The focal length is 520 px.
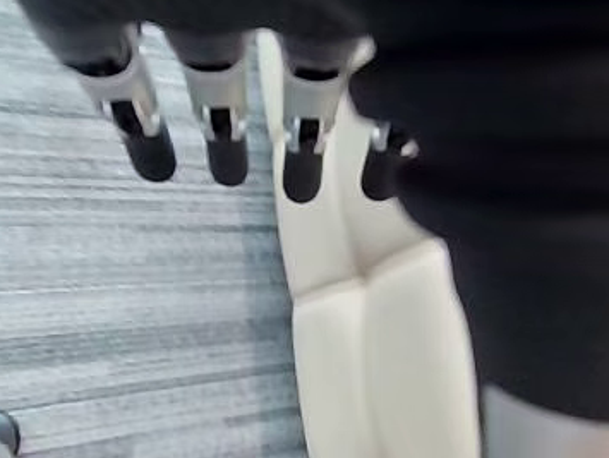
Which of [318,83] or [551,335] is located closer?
[551,335]

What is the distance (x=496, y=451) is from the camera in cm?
7.4

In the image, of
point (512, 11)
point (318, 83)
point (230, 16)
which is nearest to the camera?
point (512, 11)

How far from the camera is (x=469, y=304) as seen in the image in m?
0.07

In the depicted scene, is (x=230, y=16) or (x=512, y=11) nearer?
(x=512, y=11)

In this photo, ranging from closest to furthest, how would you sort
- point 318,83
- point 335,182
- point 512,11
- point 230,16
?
point 512,11 → point 230,16 → point 318,83 → point 335,182

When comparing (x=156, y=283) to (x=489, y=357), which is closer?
(x=489, y=357)

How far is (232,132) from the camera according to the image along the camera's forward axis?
174mm

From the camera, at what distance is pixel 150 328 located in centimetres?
56.9

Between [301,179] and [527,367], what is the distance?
0.13 m

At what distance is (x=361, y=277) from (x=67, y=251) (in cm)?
32.0

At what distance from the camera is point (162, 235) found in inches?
23.58

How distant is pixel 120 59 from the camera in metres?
0.11

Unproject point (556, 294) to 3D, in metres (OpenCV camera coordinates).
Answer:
(0.027, 0.007, 0.056)

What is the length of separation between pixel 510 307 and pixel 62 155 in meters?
0.60

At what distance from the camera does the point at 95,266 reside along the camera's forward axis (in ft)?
1.85

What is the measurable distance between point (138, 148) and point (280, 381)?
493 mm

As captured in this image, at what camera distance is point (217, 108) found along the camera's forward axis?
16.1cm

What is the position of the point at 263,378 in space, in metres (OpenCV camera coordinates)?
(-0.049, 0.179, 0.603)

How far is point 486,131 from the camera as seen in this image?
54 millimetres

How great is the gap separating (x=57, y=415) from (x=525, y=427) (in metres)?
0.56

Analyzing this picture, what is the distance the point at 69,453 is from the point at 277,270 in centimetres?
30.5

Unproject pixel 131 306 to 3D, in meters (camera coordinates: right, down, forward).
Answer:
(-0.193, 0.087, 0.568)
